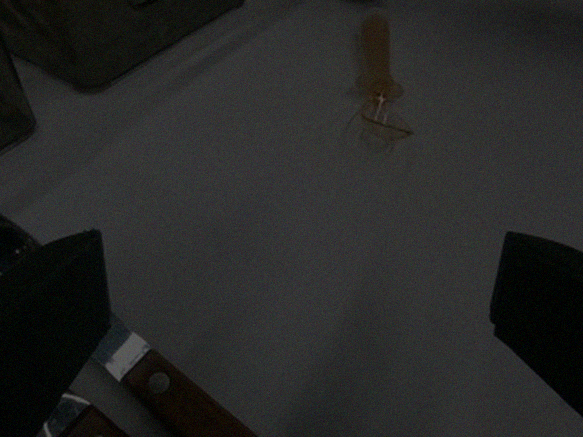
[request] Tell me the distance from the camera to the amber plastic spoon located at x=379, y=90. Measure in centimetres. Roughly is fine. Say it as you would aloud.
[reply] Twenty-three centimetres.
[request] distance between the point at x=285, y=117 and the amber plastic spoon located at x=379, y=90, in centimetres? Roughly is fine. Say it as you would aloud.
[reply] Six centimetres.
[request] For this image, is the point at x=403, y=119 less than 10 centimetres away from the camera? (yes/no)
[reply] No.
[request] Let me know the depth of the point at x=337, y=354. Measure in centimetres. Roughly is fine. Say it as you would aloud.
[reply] Fourteen centimetres.
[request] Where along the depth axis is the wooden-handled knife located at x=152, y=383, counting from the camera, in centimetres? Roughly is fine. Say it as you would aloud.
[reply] Eleven centimetres.
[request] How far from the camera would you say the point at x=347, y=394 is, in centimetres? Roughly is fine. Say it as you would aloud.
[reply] Thirteen centimetres.
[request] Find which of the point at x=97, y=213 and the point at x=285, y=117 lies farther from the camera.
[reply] The point at x=285, y=117.
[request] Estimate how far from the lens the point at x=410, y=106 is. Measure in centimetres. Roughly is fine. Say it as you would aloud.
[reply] Twenty-four centimetres.
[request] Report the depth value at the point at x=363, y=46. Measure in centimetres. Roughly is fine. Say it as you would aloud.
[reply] Twenty-five centimetres.
